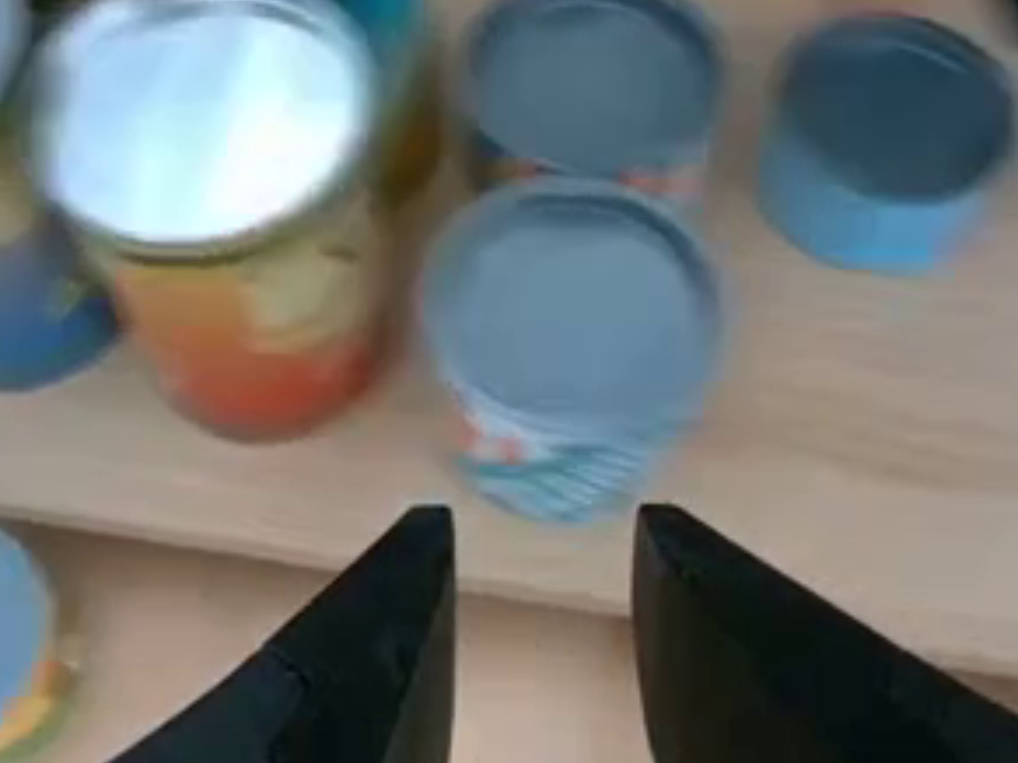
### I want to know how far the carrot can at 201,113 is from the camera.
Somewhere near 22.3 cm.

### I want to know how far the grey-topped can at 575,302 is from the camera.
Somewhere near 25.3 cm.

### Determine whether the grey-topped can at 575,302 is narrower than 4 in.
yes

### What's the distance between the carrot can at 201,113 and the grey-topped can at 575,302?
roughly 9.0 cm

